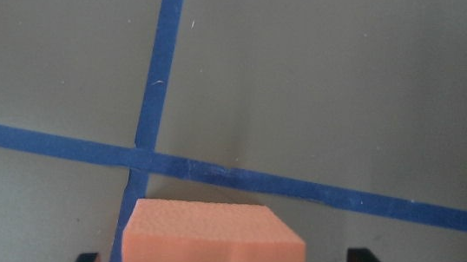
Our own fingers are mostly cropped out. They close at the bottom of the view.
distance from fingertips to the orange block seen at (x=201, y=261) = 3.9 centimetres
